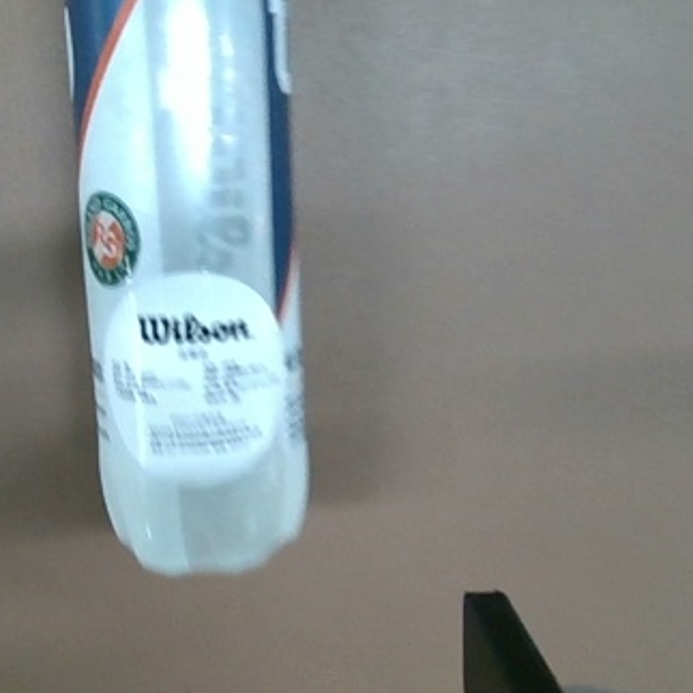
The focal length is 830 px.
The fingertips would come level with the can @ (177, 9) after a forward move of 4 in.
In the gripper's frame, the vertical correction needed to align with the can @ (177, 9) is 5 in up.
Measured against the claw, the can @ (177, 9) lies left.
